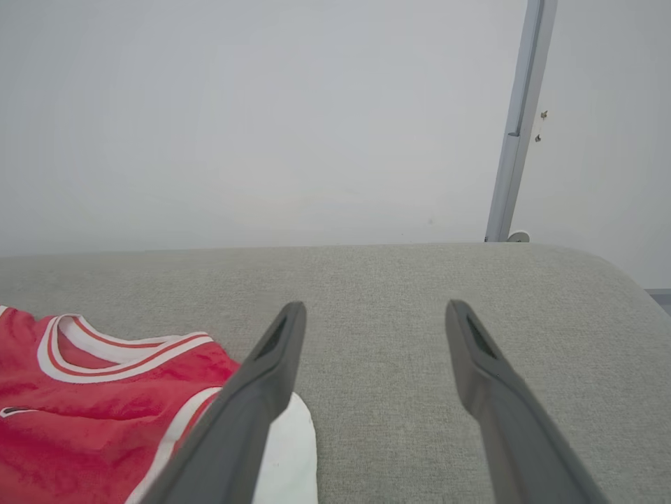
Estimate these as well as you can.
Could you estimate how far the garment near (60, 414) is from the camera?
23.8 centimeters

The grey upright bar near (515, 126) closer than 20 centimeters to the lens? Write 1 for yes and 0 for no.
0

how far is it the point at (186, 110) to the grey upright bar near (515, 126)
52.0 centimeters

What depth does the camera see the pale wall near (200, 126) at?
53.7 centimeters

